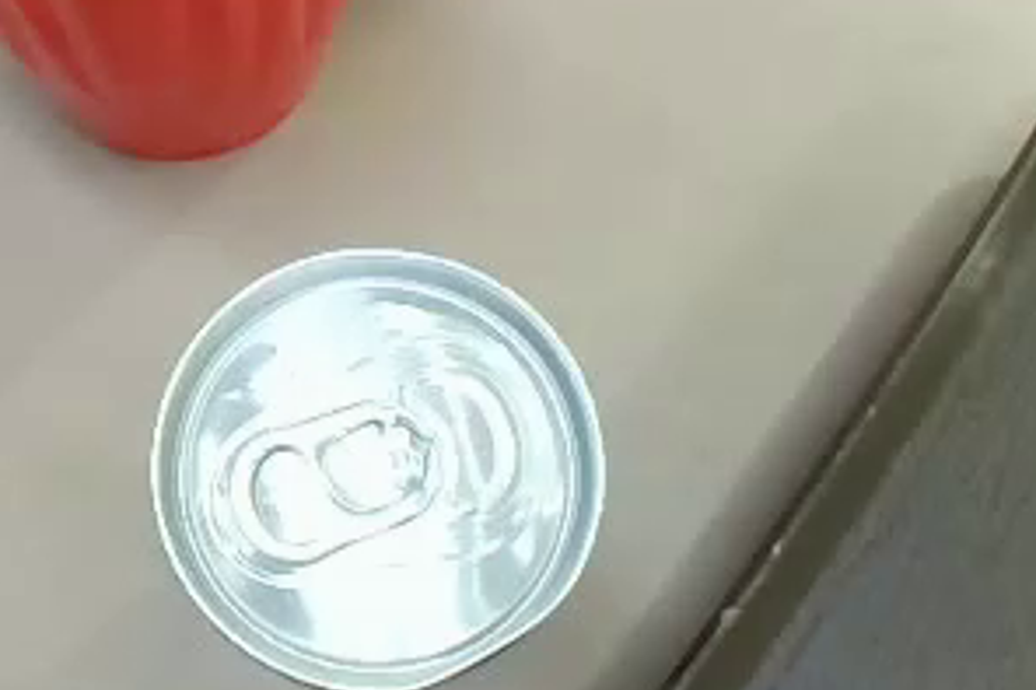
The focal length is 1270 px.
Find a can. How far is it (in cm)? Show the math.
Location: (379, 471)
Edge pixels: (175, 567), (576, 366)
Size in the image = √((576 − 175)² + (567 − 366)²) = 449 px
Real size ≈ 5.0 cm
Distance from the camera = focal length × real size ÷ size in the image = 1270 × 5.0 ÷ 449 = 14.1 cm
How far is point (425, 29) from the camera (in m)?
0.27
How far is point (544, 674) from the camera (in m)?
0.25
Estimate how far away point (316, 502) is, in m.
0.14
